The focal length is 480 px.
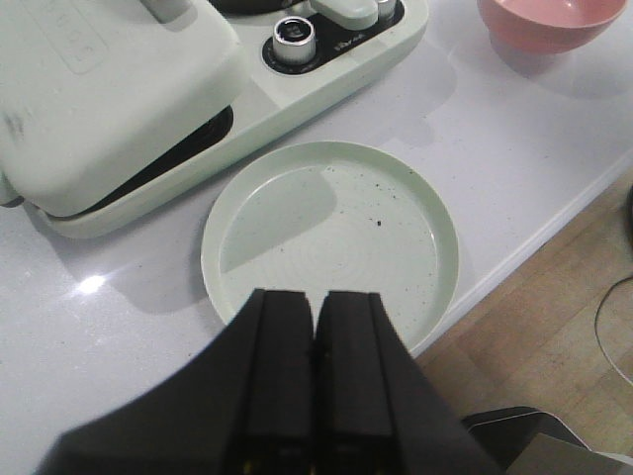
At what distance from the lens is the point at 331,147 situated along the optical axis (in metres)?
0.40

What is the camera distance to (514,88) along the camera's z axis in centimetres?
45.5

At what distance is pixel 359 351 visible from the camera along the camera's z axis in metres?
0.09

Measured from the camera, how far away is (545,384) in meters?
1.06

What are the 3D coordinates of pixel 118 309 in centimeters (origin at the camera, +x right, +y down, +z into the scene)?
(-14.1, 6.6, 34.7)

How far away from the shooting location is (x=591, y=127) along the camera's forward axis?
433 mm

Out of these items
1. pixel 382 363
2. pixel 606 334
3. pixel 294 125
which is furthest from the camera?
pixel 606 334

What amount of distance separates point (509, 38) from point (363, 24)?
0.585ft

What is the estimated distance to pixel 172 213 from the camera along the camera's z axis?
1.264 feet

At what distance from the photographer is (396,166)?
1.272 ft

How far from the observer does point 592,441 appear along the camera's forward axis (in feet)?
3.30

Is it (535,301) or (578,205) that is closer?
(578,205)

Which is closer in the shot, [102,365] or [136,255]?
[102,365]

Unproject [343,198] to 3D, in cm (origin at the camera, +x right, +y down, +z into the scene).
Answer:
(2.1, -1.4, 38.7)

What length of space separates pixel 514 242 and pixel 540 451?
57.2cm

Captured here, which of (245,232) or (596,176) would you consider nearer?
(245,232)

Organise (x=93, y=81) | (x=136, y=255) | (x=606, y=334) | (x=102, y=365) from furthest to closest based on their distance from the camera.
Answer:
1. (x=606, y=334)
2. (x=136, y=255)
3. (x=102, y=365)
4. (x=93, y=81)

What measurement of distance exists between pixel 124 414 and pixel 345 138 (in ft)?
1.22

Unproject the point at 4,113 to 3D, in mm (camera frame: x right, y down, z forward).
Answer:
(-192, -63, 300)

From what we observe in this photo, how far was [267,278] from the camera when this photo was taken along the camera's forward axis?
35.2cm

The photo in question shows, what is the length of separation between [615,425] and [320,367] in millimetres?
1192

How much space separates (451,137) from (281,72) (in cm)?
15.9

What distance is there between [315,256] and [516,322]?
3.025 feet
